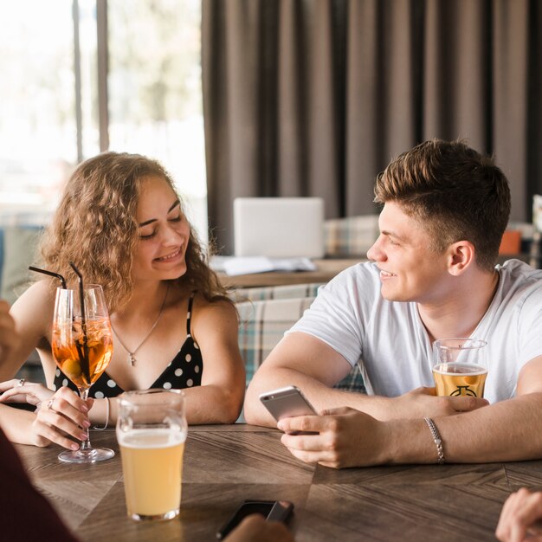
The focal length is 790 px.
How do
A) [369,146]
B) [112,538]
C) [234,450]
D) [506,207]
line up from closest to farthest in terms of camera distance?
1. [112,538]
2. [234,450]
3. [506,207]
4. [369,146]

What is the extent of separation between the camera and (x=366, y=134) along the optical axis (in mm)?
4523

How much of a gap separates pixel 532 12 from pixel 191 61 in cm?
199

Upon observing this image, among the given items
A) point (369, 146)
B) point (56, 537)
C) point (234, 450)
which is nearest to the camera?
point (56, 537)

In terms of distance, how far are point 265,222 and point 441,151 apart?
6.41ft

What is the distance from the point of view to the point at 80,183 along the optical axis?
76.5 inches

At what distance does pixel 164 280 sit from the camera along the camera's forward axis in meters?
2.02

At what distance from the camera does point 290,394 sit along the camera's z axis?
1.20 metres

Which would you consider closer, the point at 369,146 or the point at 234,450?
the point at 234,450

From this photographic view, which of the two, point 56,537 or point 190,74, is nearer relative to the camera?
point 56,537

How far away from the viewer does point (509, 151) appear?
445 centimetres

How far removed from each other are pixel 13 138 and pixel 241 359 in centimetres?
383

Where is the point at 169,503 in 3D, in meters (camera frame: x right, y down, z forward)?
(-0.13, 0.31, 1.04)

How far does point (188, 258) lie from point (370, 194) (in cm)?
264

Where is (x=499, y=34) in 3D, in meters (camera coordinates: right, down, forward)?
(1.27, -1.32, 4.37)

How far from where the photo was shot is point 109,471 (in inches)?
48.4

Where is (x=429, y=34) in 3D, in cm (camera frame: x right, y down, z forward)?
(89, -132, 439)

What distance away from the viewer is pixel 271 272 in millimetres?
3232

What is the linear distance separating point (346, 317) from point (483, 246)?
35 cm

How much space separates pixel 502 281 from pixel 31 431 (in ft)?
3.46

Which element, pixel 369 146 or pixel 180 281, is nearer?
pixel 180 281

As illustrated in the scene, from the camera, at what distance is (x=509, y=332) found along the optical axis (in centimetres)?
169

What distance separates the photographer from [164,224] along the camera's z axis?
1909mm
